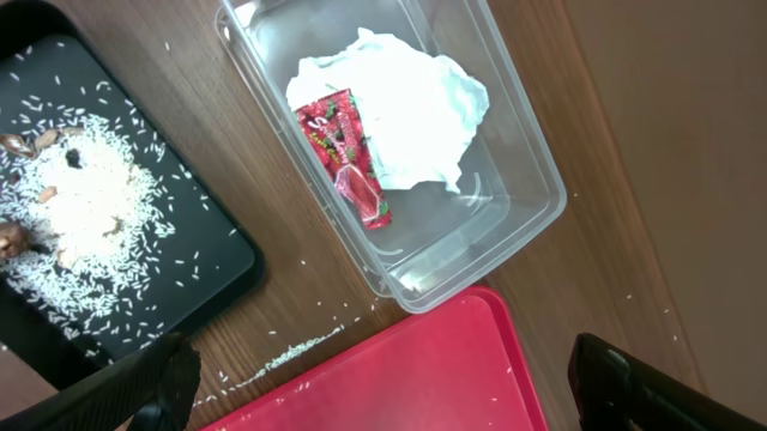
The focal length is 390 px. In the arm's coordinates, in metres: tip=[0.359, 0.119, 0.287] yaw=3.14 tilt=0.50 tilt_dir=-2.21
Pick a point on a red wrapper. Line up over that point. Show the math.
Red wrapper: pixel (328, 117)
Spot straight below the gripper: (287, 232)
Gap right in the image ≈ 0.034 m
Gap up in the image ≈ 0.107 m
Image right, in the arm's axes = (cos(yaw), sin(yaw)) = (cos(3.14), sin(3.14)) = (-1.000, 0.002)
Image up, in the arm's axes = (-sin(yaw), cos(yaw)) = (-0.002, -1.000)
Move = gap right * image right + gap up * image up = 0.034 * (-1.000, 0.002) + 0.107 * (-0.002, -1.000) = (-0.034, -0.107) m
Goal = tip + move = (0.359, 0.119) + (-0.034, -0.107) = (0.325, 0.012) m
Distance to move = sqrt((-0.034)^2 + (-0.107)^2) = 0.112 m
Lined up to begin with (within 0.02 m)? 0.112 >= 0.02, so no
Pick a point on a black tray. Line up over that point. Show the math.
Black tray: pixel (36, 25)
Spot straight below the gripper: (287, 232)
Gap right in the image ≈ -0.196 m
Gap up in the image ≈ 0.173 m
Image right, in the arm's axes = (cos(yaw), sin(yaw)) = (cos(3.14), sin(3.14)) = (-1.000, 0.002)
Image up, in the arm's axes = (-sin(yaw), cos(yaw)) = (-0.002, -1.000)
Move = gap right * image right + gap up * image up = -0.196 * (-1.000, 0.002) + 0.173 * (-0.002, -1.000) = (0.196, -0.173) m
Goal = tip + move = (0.359, 0.119) + (0.196, -0.173) = (0.555, -0.054) m
Distance to move = sqrt(0.196^2 + (-0.173)^2) = 0.261 m
Lined up to begin with (within 0.02 m)? 0.261 >= 0.02, so no
